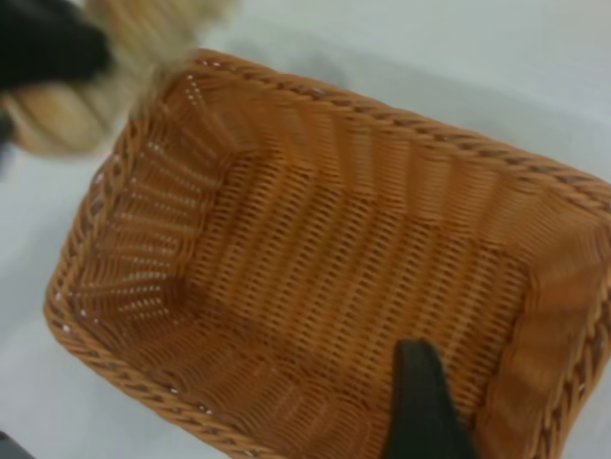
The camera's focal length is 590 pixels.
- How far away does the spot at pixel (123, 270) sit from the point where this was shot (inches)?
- 15.2 inches.
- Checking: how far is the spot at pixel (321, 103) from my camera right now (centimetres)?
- 34.2 centimetres.
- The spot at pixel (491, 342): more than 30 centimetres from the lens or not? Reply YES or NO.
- YES.
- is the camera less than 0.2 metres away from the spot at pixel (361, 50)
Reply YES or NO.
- NO.
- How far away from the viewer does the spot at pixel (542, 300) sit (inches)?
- 13.5 inches.
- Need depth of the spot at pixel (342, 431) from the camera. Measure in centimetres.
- 34.9 centimetres.
